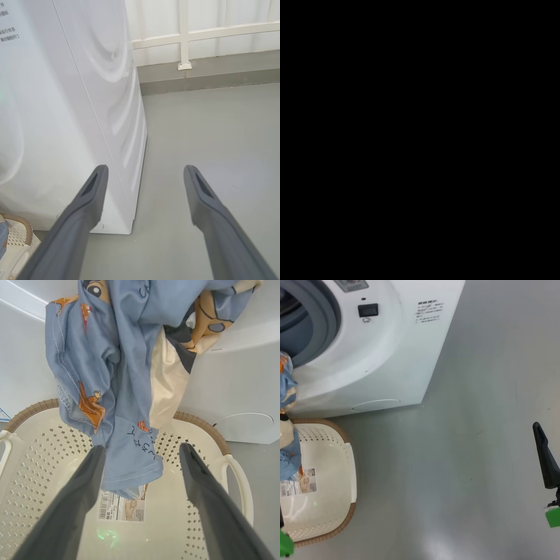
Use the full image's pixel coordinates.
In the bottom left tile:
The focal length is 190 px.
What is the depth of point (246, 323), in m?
0.179
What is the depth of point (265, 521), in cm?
34.7
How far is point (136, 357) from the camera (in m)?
0.132
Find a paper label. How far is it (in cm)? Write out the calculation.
Position in the image: (123, 508)
Edge pixels: (100, 504), (144, 506)
Size in pixels = sqrt((144 - 100)^2 + (506 - 504)^2) = 44 px
Actual size: about 7.7 cm
Depth = focal length * actual size / size in pixels = 190 * 7.7 / 44 = 33.2 cm
